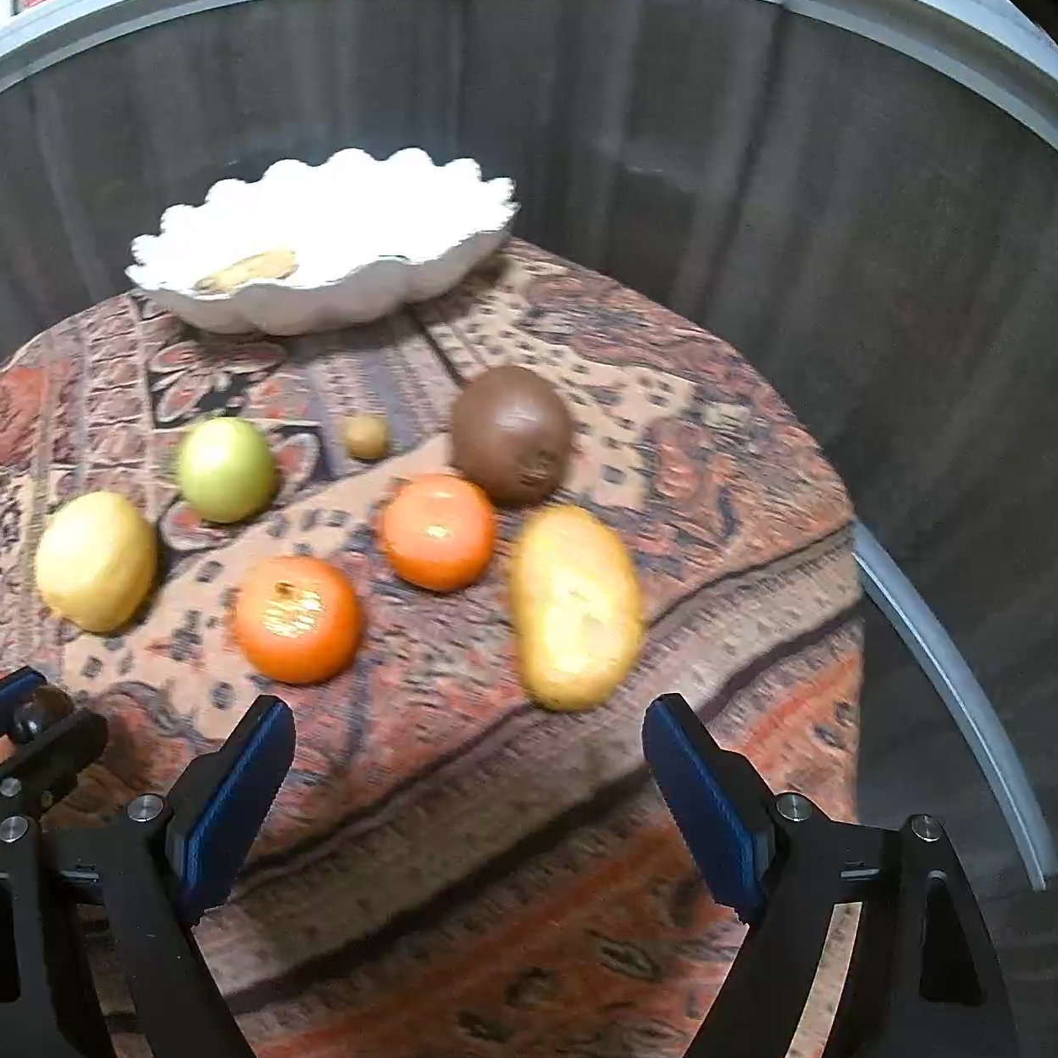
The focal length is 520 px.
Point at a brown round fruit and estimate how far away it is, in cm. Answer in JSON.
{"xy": [509, 420], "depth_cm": 20.7}
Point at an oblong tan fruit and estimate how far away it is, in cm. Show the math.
Pixel: (575, 588)
Opposite edges: (563, 506), (590, 707)
Span in pixels = √((590 - 563)² + (707 - 506)²) = 203 px
Actual span ≈ 7.4 cm
Depth = focal length × actual span / span in pixels = 520 × 7.4 / 203 = 19.0 cm
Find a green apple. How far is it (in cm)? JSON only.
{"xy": [228, 474], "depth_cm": 20.7}
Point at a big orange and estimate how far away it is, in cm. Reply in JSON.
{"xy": [293, 618], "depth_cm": 16.8}
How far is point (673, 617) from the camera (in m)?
0.205
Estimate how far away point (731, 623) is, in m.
0.203
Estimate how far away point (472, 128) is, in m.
0.435
